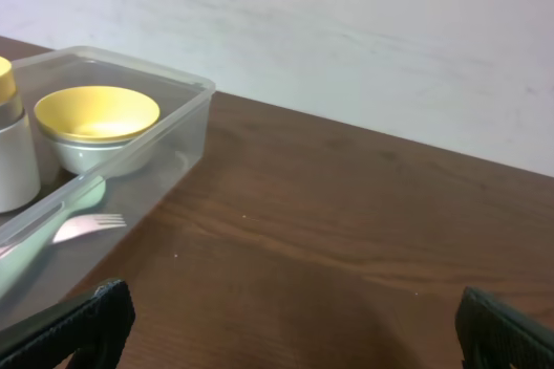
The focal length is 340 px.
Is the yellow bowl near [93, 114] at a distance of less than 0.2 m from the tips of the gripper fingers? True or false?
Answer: False
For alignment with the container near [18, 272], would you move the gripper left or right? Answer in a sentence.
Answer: To center on the container near [18, 272], the arm must translate left.
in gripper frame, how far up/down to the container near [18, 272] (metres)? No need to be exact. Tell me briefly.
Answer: It's 0.06 m down in the gripper's frame.
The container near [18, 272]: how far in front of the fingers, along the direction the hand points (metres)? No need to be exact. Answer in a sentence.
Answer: The forward offset of the container near [18, 272] from the gripper's fingertips along the tool axis is 0.09 m.
